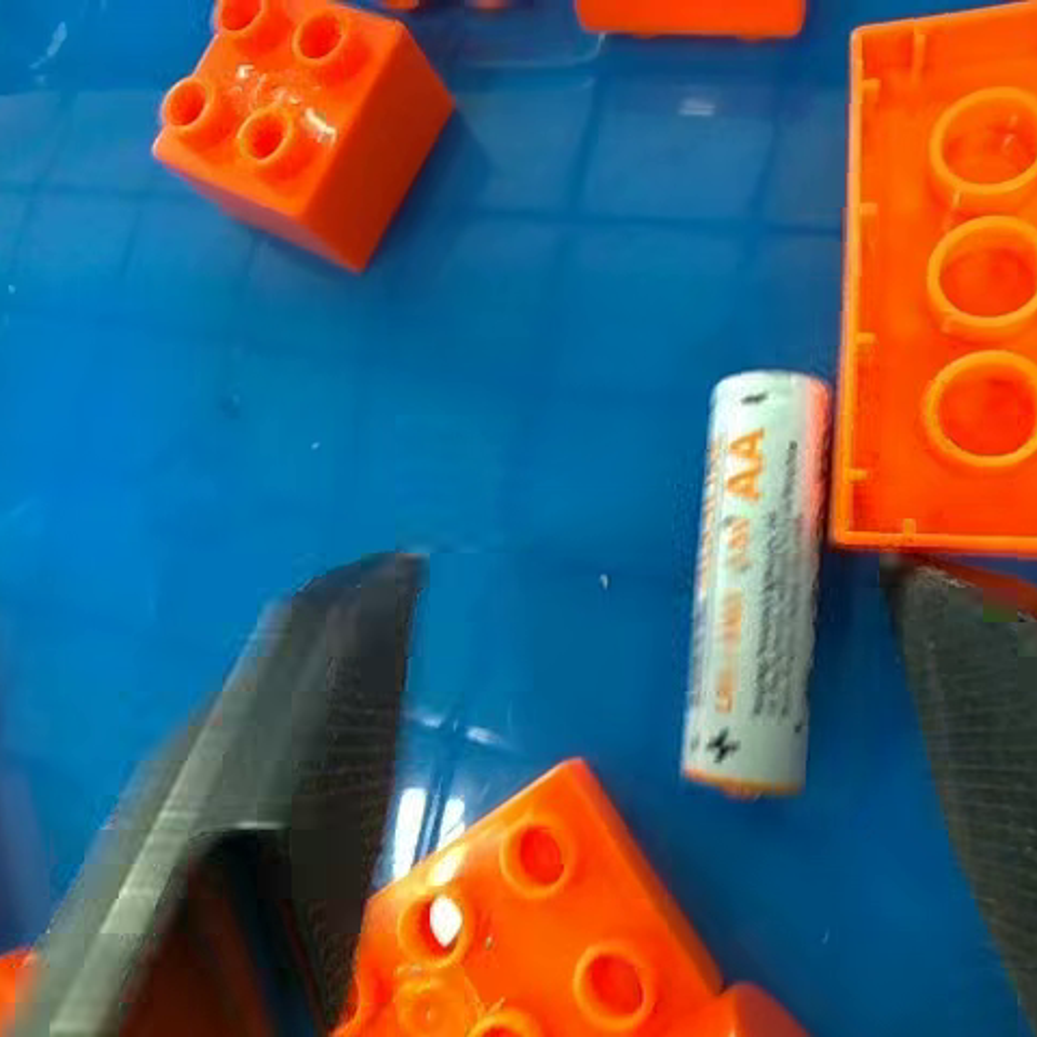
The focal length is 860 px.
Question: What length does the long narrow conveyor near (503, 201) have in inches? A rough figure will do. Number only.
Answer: not found

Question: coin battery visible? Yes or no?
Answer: no

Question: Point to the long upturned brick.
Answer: (1003, 281)

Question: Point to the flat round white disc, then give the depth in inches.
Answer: not in frame

